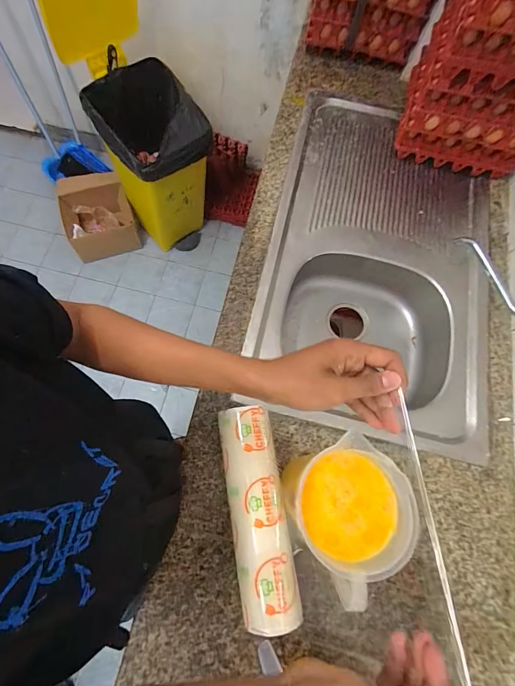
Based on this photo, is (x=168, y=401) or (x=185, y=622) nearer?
(x=185, y=622)

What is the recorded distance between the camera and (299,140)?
87.4 cm

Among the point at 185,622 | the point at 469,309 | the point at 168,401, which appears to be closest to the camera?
the point at 185,622

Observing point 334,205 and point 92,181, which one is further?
point 92,181

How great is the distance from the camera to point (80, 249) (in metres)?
1.675

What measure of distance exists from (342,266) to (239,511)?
0.601 m

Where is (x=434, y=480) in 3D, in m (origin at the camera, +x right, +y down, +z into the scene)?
(0.321, 0.252, 0.664)

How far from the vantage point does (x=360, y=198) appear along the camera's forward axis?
2.796ft

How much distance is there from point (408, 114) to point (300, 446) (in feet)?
2.731

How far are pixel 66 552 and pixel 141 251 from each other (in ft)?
5.196

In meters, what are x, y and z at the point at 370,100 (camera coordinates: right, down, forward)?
(0.303, -0.669, 0.944)

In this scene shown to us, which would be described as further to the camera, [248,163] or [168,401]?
[248,163]

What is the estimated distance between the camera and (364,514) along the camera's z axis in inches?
18.48

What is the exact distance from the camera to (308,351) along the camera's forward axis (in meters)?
0.334

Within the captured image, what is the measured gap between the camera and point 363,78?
3.089 feet

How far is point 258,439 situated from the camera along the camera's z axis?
56.3 cm

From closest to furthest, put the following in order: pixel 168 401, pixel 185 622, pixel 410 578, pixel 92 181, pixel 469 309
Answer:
pixel 185 622 → pixel 410 578 → pixel 469 309 → pixel 168 401 → pixel 92 181

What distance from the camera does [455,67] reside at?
689mm

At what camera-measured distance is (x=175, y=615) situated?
54.7cm

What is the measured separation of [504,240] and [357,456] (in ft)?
2.250

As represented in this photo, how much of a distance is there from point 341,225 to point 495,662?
0.848 m

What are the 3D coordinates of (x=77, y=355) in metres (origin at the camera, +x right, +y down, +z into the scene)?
(-0.220, 0.014, 0.396)

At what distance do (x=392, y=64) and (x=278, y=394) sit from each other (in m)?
1.072
